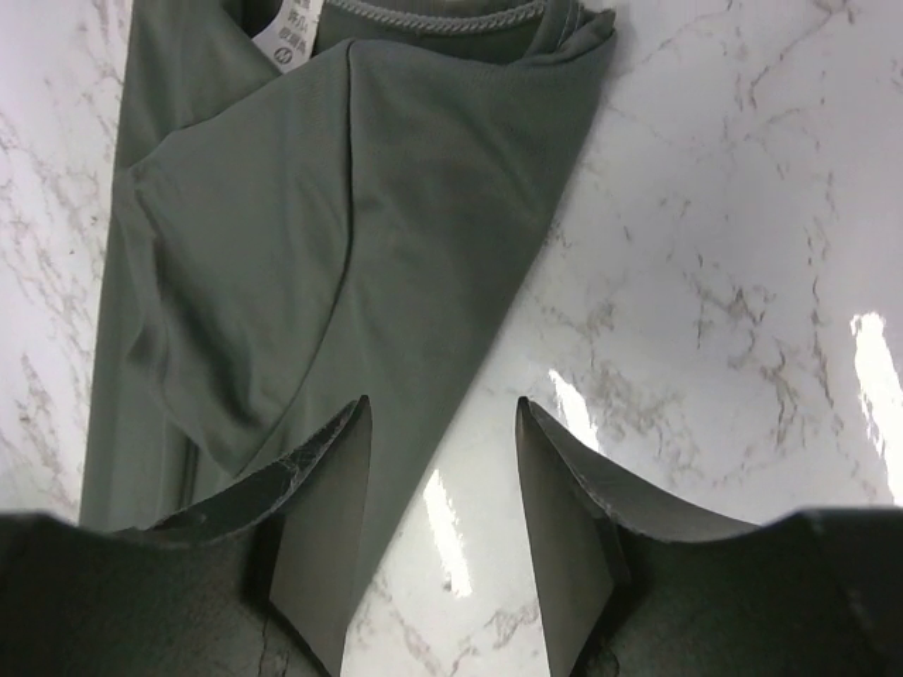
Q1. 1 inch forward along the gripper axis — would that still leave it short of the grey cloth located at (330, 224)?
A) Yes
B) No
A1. A)

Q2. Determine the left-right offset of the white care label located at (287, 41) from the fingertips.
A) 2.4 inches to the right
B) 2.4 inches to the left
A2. B)

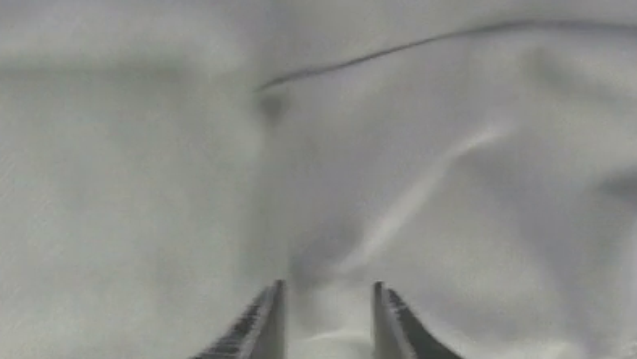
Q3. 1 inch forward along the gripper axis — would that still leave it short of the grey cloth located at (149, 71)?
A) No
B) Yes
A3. B)

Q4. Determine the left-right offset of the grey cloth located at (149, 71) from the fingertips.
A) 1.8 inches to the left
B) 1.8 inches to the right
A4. A)

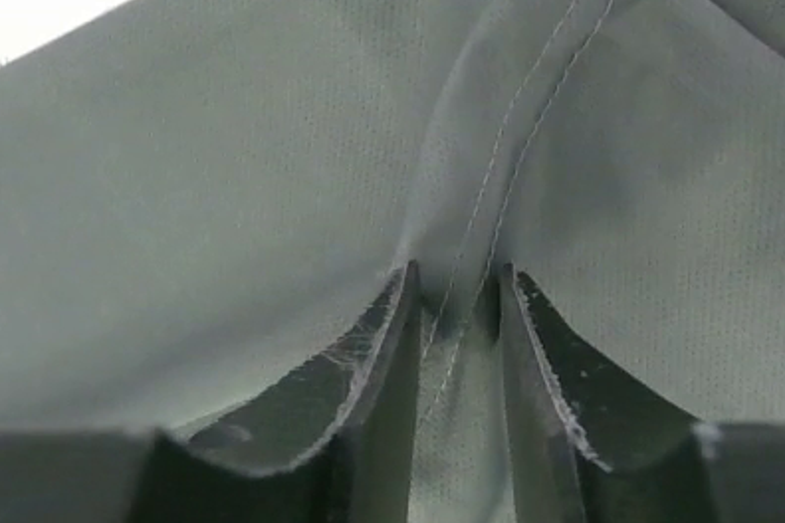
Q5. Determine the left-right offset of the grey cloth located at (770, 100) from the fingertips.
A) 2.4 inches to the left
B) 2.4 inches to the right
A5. B)

